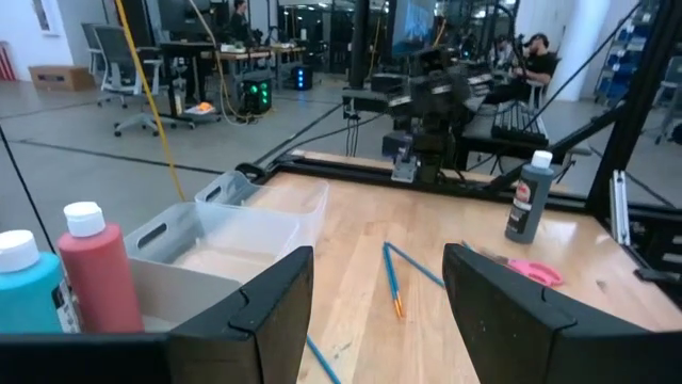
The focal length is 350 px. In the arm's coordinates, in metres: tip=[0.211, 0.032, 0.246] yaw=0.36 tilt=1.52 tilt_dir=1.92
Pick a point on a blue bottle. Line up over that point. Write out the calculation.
Blue bottle: pixel (36, 304)
Going straight down, the gripper lands: below the image
Offset right in the image: about -0.246 m
Offset up in the image: about 0.122 m
Image right, in the arm's axes = (cos(yaw), sin(yaw)) = (cos(0.36), sin(0.36)) = (0.936, 0.352)
Image up, in the arm's axes = (-sin(yaw), cos(yaw)) = (-0.352, 0.936)
Move = offset right * image right + offset up * image up = -0.246 * (0.936, 0.352) + 0.122 * (-0.352, 0.936) = (-0.273, 0.028) m
New position = tip + move = (0.211, 0.032) + (-0.273, 0.028) = (-0.062, 0.060) m
Length of the move = sqrt((-0.273)^2 + 0.028^2) = 0.274 m
Lined up before the move (within 0.02 m)? 0.274 >= 0.02, so no
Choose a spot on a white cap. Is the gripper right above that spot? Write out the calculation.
White cap: pixel (86, 224)
Going straight down, the gripper lands: below the image
Offset right in the image: about -0.237 m
Offset up in the image: about 0.182 m
Image right, in the arm's axes = (cos(yaw), sin(yaw)) = (cos(0.36), sin(0.36)) = (0.936, 0.352)
Image up, in the arm's axes = (-sin(yaw), cos(yaw)) = (-0.352, 0.936)
Move = offset right * image right + offset up * image up = -0.237 * (0.936, 0.352) + 0.182 * (-0.352, 0.936) = (-0.286, 0.087) m
New position = tip + move = (0.211, 0.032) + (-0.286, 0.087) = (-0.075, 0.119) m
Length of the move = sqrt((-0.286)^2 + 0.087^2) = 0.299 m
Lined up (within 0.02 m)? 0.299 >= 0.02, so no
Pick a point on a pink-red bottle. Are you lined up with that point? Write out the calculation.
Pink-red bottle: pixel (91, 245)
Going straight down, the gripper lands: below the image
Offset right in the image: about -0.233 m
Offset up in the image: about 0.174 m
Image right, in the arm's axes = (cos(yaw), sin(yaw)) = (cos(0.36), sin(0.36)) = (0.936, 0.352)
Image up, in the arm's axes = (-sin(yaw), cos(yaw)) = (-0.352, 0.936)
Move = offset right * image right + offset up * image up = -0.233 * (0.936, 0.352) + 0.174 * (-0.352, 0.936) = (-0.279, 0.081) m
New position = tip + move = (0.211, 0.032) + (-0.279, 0.081) = (-0.068, 0.113) m
Length of the move = sqrt((-0.279)^2 + 0.081^2) = 0.291 m
Lined up (within 0.02 m)? 0.291 >= 0.02, so no
